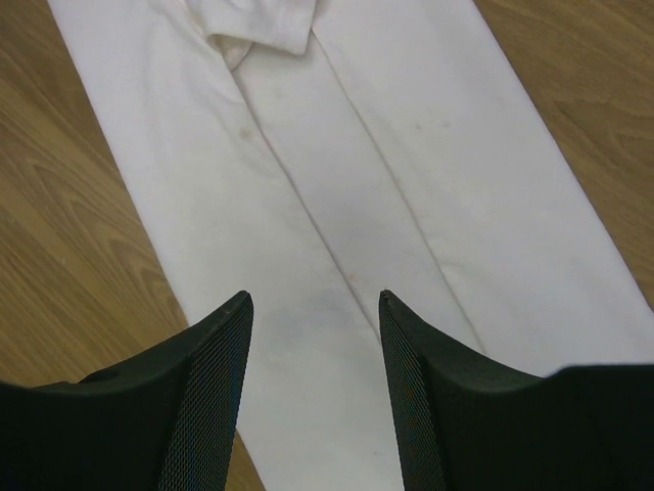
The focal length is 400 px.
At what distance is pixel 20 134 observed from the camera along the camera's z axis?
12.47 inches

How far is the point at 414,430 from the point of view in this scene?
90 millimetres

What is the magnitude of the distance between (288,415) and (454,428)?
23.9 centimetres

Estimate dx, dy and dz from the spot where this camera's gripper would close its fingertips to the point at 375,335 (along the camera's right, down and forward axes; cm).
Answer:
(3.6, 3.8, 11.6)

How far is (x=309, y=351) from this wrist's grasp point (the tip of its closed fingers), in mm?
135

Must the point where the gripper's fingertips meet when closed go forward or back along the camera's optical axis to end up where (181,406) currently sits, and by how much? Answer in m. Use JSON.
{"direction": "back", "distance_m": 0.069}

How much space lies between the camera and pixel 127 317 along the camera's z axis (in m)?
0.301

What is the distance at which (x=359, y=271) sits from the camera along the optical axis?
0.874 feet

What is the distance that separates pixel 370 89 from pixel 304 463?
0.844ft

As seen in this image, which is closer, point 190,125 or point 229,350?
point 229,350

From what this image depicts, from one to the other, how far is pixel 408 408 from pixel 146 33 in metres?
0.318

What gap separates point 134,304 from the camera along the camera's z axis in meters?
0.300

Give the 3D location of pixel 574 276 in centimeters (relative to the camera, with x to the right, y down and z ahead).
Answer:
(15.0, 1.8, 24.3)

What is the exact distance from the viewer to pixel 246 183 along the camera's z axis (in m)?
0.280

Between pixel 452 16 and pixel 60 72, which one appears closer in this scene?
pixel 452 16

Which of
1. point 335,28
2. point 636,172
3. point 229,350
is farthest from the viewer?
point 335,28

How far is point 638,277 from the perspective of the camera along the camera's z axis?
0.778 feet

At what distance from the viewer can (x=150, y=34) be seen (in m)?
0.293

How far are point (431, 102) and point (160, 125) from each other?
0.193m

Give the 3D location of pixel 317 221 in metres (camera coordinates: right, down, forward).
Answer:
(-0.008, -0.018, 0.270)

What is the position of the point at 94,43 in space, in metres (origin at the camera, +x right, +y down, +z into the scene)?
(-0.179, -0.155, 0.301)

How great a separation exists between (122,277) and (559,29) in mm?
342

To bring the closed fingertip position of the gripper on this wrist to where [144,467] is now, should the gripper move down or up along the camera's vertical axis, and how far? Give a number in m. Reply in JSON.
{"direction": "down", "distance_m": 0.017}

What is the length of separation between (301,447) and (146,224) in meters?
0.195

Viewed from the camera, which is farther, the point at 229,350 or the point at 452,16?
the point at 452,16

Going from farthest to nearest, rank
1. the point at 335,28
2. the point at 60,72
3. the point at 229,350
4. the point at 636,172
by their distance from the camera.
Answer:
the point at 60,72
the point at 335,28
the point at 636,172
the point at 229,350

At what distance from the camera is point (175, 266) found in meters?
0.291
